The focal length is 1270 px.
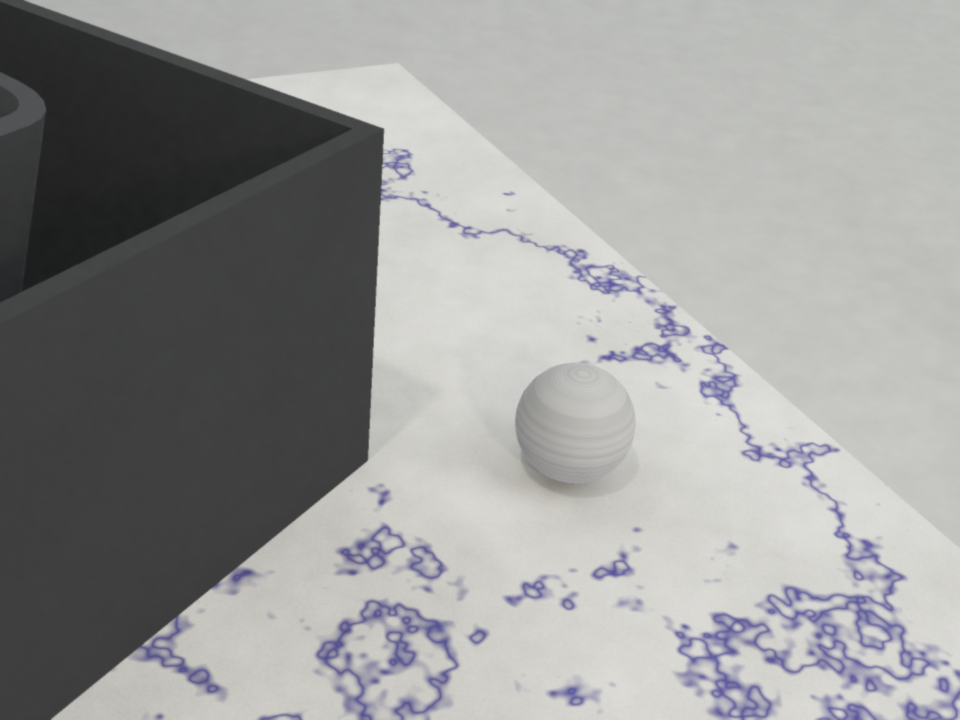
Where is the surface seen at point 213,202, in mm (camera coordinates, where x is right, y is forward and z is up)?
(-66, 313, 39)

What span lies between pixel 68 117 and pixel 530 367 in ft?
0.610

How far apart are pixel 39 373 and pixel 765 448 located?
10.42 inches

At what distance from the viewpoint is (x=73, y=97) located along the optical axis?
0.416 m

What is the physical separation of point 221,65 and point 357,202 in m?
2.542

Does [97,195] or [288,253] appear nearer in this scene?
[288,253]

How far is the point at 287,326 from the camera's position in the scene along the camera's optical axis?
13.92 inches

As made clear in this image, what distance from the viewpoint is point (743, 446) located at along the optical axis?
45.1 cm

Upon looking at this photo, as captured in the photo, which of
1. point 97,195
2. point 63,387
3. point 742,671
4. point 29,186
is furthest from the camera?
point 97,195

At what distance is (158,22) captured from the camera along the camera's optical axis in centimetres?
295.7

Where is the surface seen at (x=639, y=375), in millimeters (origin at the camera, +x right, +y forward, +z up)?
(61, 482, -6)

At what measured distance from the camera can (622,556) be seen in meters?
0.397

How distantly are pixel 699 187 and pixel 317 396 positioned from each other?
2174mm

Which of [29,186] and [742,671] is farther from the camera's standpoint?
[742,671]

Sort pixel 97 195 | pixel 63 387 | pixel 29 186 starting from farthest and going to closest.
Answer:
pixel 97 195
pixel 29 186
pixel 63 387

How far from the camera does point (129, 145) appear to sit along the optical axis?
1.350ft

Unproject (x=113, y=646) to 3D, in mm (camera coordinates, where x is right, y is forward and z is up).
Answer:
(-98, 339, -76)

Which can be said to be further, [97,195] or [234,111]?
[97,195]

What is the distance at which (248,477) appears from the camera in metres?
0.365

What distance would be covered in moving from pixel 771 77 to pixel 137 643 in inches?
113.18

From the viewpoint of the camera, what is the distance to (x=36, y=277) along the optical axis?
1.551ft

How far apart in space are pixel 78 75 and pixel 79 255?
0.230 feet

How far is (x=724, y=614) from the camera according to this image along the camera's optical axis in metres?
0.380
